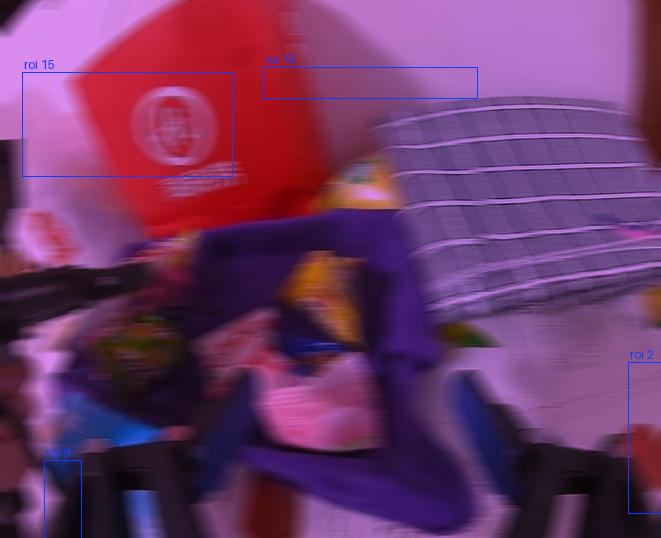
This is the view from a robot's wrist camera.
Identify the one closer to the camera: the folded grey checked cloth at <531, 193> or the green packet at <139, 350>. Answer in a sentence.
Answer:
Comparing the folded grey checked cloth at <531, 193> with the green packet at <139, 350>, the nearer to the camera is the green packet.
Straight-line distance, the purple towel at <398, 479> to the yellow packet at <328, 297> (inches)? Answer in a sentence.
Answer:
The straight-line distance between the purple towel at <398, 479> and the yellow packet at <328, 297> is 5 inches.
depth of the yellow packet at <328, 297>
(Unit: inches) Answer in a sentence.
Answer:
The estimated depth of the yellow packet at <328, 297> from the camera is 7 inches.
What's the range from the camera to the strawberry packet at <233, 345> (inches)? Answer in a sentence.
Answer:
The camera sees the strawberry packet at <233, 345> at a depth of 8 inches.
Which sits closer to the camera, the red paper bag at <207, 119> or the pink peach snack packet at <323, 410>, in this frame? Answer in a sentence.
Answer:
When the red paper bag at <207, 119> and the pink peach snack packet at <323, 410> are compared by distance to the camera, the closer is the pink peach snack packet.
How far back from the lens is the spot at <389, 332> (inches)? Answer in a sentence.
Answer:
The camera sees the spot at <389, 332> at a depth of 7 inches.
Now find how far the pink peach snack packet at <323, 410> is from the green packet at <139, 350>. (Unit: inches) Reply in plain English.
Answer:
Straight-line distance, the green packet at <139, 350> to the pink peach snack packet at <323, 410>: 6 inches.
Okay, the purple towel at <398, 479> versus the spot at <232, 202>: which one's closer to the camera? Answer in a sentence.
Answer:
Between the purple towel at <398, 479> and the spot at <232, 202>, the one closer to the camera is the purple towel at <398, 479>.
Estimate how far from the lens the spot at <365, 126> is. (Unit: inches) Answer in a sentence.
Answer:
Seen from the camera, the spot at <365, 126> lies at a depth of 13 inches.
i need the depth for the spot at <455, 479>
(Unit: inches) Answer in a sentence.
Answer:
The distance between the lens and the spot at <455, 479> is 5 inches.
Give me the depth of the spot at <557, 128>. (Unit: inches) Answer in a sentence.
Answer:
The picture puts the spot at <557, 128> at a depth of 9 inches.
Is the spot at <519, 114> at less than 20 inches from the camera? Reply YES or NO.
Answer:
YES
